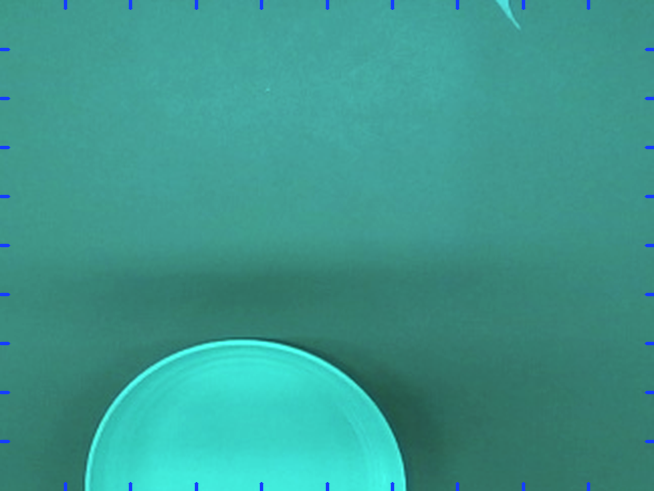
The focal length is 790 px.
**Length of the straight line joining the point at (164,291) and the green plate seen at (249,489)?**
They're about 13.8 centimeters apart.

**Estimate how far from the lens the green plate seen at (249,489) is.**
It's 49.1 centimeters away.

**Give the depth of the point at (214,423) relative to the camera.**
I'd estimate 48.6 centimeters.

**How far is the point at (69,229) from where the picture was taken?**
Looks like 47.6 centimeters.

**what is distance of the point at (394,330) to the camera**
48.8 centimeters.

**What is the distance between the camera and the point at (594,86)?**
It's 47.5 centimeters away.

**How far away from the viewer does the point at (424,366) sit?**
I'd estimate 49.1 centimeters.

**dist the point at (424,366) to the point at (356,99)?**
I'd say 16.9 centimeters.

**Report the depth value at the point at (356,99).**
I'd say 47.2 centimeters.

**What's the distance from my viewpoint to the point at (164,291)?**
About 48.2 centimeters.

